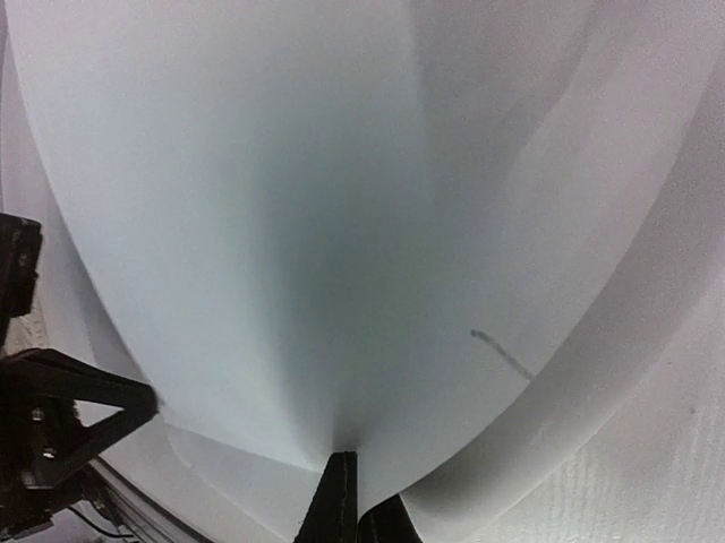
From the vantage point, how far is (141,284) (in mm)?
189

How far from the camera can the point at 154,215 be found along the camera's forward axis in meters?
0.170

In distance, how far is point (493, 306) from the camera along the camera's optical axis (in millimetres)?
98

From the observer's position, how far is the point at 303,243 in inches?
4.99

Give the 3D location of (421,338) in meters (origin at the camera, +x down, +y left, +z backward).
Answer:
(0.019, -0.020, -0.111)

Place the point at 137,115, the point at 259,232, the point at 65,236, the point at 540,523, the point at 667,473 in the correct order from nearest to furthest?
the point at 667,473 < the point at 540,523 < the point at 259,232 < the point at 137,115 < the point at 65,236

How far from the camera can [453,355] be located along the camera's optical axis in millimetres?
106

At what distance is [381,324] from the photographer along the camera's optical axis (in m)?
0.117

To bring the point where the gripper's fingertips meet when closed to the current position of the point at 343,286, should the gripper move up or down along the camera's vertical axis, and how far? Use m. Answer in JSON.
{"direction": "up", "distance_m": 0.047}

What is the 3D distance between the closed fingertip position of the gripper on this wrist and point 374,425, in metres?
0.030

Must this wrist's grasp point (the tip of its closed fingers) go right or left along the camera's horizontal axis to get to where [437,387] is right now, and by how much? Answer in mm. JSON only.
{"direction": "right", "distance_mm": 22}

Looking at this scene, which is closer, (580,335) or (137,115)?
(580,335)

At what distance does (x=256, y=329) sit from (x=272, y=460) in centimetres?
6.3

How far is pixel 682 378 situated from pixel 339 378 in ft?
0.341

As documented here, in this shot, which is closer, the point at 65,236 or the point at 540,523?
the point at 540,523

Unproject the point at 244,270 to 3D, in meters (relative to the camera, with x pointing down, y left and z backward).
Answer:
(0.000, 0.041, -0.143)

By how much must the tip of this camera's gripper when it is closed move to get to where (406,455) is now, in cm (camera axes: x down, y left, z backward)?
(0.9, -1.5, -2.5)

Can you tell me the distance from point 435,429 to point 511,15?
11.9 cm

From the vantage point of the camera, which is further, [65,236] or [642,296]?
[65,236]

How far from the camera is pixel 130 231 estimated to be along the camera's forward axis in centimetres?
18.5

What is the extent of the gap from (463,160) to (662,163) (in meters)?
0.051

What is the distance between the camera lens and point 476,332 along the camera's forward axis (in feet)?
0.334

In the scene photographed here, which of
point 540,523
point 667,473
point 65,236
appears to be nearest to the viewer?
point 667,473

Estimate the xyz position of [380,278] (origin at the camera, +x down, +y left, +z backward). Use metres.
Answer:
(0.002, -0.008, -0.114)

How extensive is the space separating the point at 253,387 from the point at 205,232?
0.067 m

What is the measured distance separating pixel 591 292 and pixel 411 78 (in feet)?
0.241

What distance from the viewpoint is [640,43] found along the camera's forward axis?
0.215 feet
